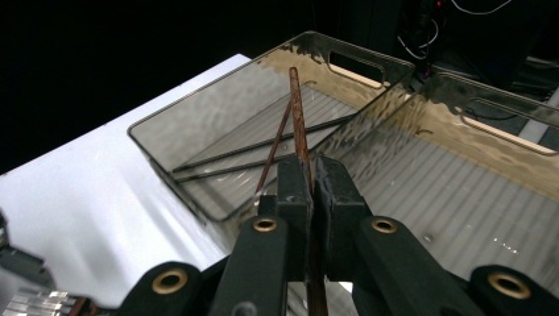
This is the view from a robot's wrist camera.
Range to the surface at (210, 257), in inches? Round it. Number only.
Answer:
10
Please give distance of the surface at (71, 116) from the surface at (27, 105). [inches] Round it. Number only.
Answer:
3
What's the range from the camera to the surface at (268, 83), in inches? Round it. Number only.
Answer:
15
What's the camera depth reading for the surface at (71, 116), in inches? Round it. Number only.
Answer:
25
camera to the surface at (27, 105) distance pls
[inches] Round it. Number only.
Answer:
22
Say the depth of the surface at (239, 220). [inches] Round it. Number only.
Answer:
8
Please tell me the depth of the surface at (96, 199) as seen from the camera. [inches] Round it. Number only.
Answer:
12
